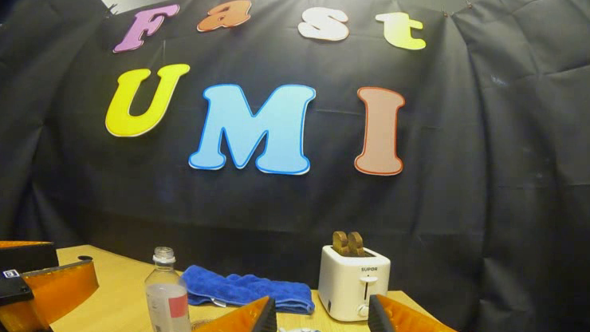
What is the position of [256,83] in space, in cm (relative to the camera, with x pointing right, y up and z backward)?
(-12.4, 29.4, -75.6)

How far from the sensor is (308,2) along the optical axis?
35.28 inches

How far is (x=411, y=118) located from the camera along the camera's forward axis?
2.461 feet

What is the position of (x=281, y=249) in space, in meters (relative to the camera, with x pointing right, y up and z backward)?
(-0.040, -0.249, -0.643)

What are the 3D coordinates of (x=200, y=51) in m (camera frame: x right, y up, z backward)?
(-0.346, 0.472, -0.792)

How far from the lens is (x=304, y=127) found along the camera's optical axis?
0.718 metres

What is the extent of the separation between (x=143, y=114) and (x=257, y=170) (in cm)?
44.1

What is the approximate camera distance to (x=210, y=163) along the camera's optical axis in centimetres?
68.2

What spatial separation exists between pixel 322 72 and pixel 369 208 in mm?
508

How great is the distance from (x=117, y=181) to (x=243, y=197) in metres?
0.429

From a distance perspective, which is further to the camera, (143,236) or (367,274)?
(143,236)

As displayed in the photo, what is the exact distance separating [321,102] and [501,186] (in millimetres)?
598

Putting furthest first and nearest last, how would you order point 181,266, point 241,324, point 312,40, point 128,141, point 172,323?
point 312,40 → point 128,141 → point 181,266 → point 172,323 → point 241,324

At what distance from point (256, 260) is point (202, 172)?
310mm

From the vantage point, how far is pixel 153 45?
792 millimetres

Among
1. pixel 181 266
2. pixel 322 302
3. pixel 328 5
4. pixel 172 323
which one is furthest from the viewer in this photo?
pixel 328 5

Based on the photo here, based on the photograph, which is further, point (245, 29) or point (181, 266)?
point (245, 29)

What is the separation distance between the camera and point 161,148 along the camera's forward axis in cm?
69.4

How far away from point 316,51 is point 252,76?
244mm

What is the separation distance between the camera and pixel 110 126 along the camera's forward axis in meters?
0.689

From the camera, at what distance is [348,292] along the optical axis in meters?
0.433

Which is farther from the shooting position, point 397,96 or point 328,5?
point 328,5

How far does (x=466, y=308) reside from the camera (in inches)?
19.32
